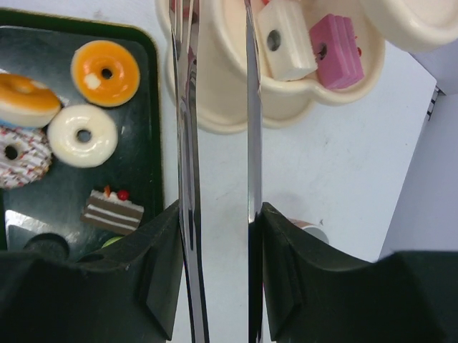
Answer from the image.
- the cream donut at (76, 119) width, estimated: 0.07 metres.
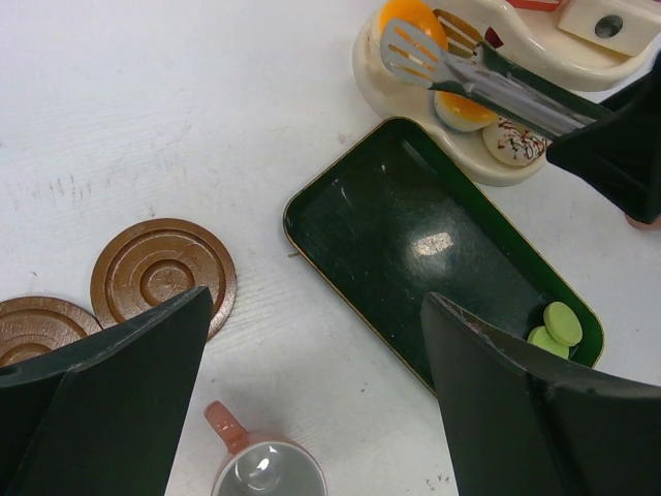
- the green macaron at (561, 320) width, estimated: 0.04 metres.
